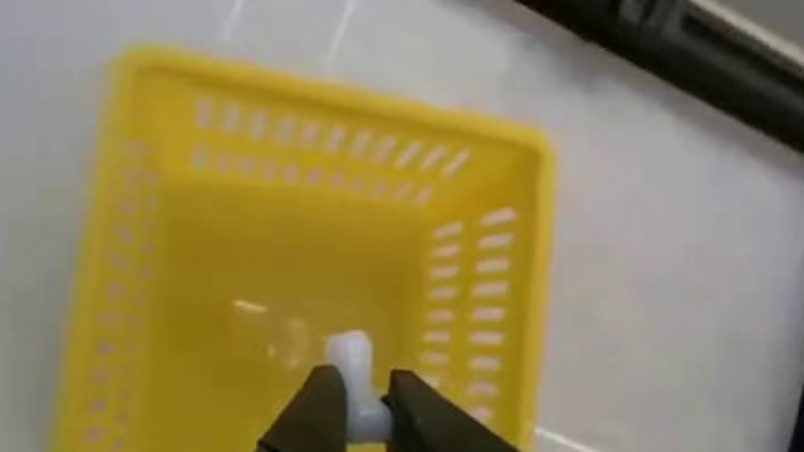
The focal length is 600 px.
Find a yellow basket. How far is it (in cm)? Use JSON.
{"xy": [315, 209], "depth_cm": 19.6}
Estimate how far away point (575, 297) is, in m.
0.22
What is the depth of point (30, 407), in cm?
18.0
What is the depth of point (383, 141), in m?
0.16
